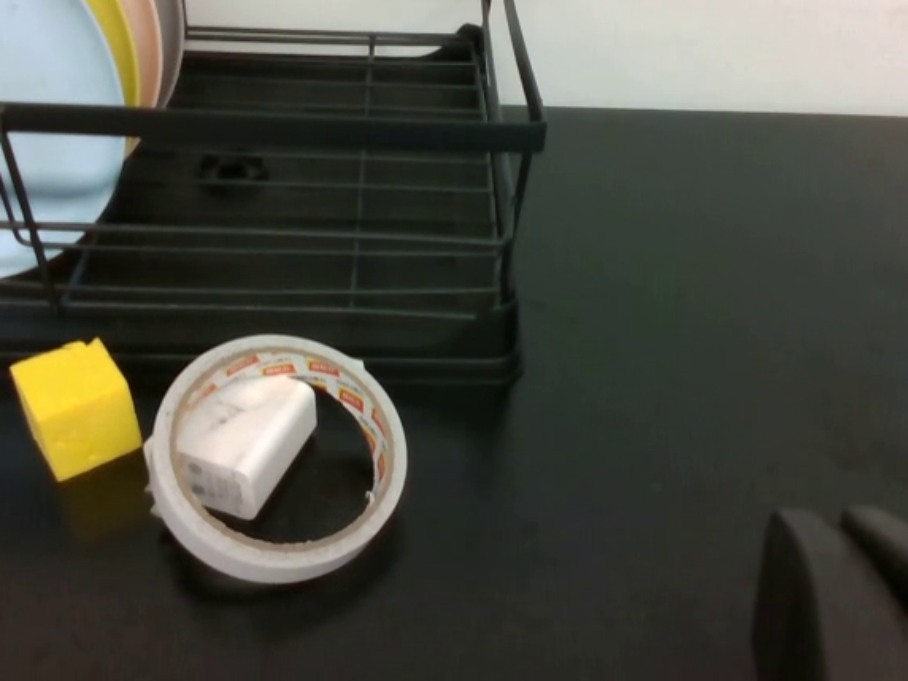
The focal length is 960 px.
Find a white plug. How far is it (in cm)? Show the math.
Location: (238, 445)
Edge pixels: (196, 405), (288, 466)
Size in pixels = sqrt((288 - 196)**2 + (466 - 405)**2) = 110 px
True size ~ 4.3 cm
Distance = focal length * true size / size in pixels = 960 * 4.3 / 110 = 37.5 cm
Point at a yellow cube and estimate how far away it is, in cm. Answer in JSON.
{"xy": [78, 405], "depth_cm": 37.2}
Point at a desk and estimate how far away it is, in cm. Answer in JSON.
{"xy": [708, 364], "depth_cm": 47.0}
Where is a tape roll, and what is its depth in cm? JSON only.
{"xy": [286, 557], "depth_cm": 33.5}
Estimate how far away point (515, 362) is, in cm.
44.7
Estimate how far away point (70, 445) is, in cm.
38.0
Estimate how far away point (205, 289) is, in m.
0.470
